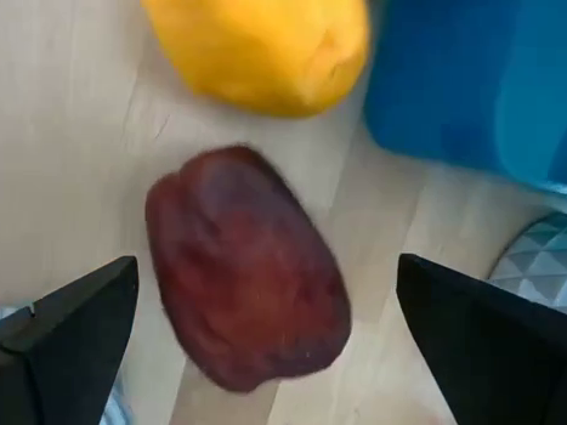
Which half of the picture would contain the part of the blue tray at (504,72), left or right, after a flip that keeps the left and right edges where they are?

Right

Would the part of the blue tray at (504,72) be in the half of this photo touching the neighbouring image if the neighbour went on the right?

Yes

